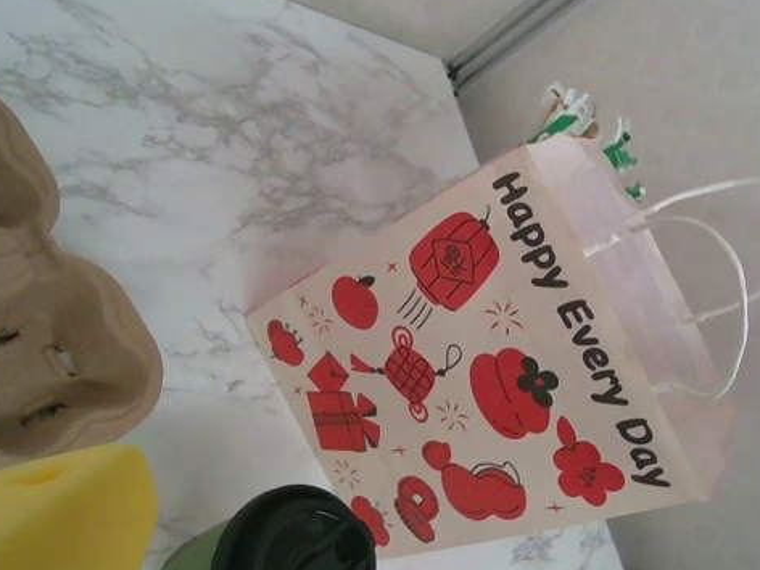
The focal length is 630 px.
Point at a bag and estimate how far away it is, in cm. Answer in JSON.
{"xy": [469, 390], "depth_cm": 38.2}
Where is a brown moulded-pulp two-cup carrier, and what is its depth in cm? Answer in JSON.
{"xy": [57, 366], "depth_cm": 34.9}
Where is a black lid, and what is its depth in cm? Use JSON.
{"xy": [293, 562], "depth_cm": 29.6}
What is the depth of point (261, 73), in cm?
58.4
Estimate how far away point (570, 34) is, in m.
0.822
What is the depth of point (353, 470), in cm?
45.6
